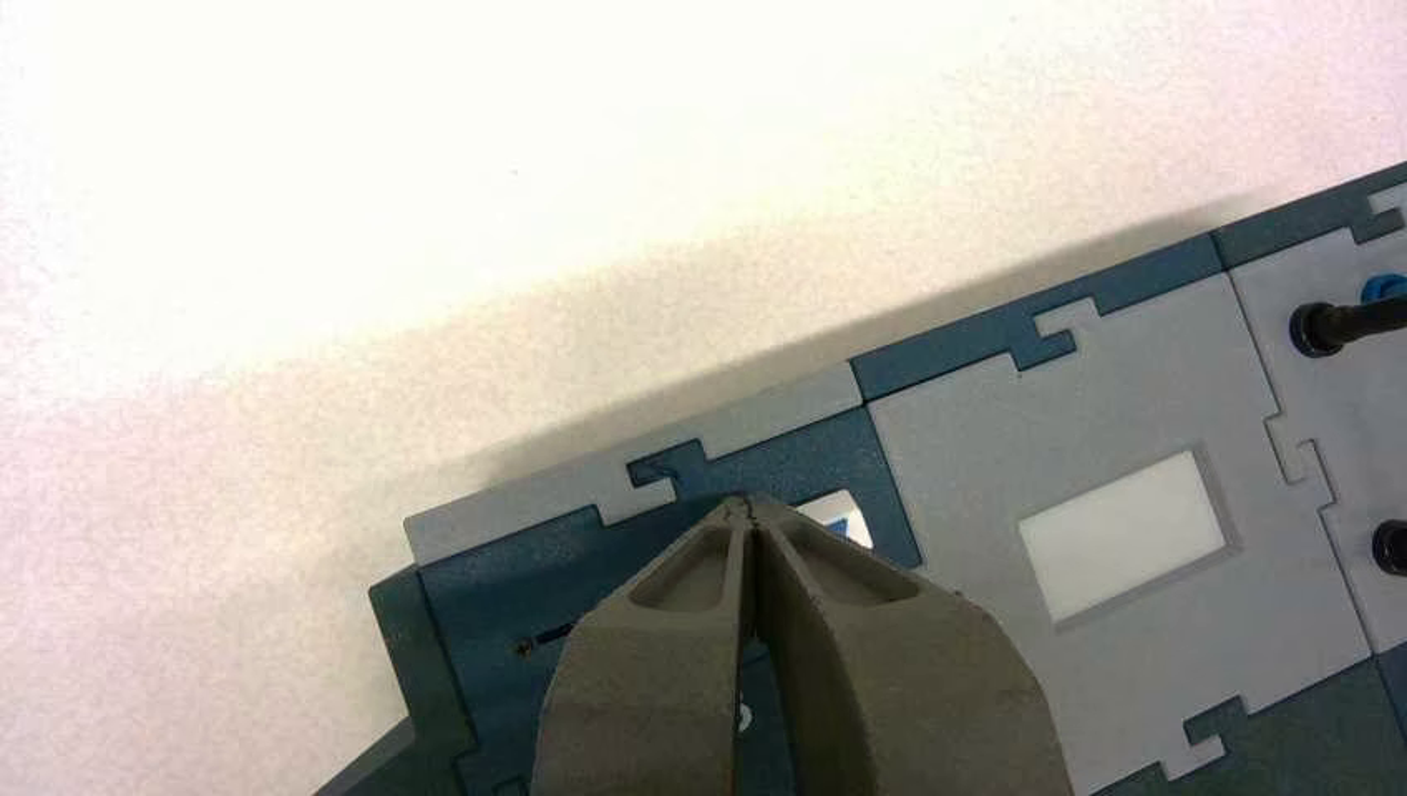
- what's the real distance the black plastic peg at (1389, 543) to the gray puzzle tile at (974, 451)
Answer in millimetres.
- 106 millimeters
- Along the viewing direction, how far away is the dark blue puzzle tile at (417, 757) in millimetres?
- 139 millimeters
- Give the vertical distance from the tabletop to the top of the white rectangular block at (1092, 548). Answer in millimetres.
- 86 millimeters
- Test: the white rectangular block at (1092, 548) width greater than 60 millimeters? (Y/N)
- N
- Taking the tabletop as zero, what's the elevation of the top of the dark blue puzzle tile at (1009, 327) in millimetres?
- 86 millimeters
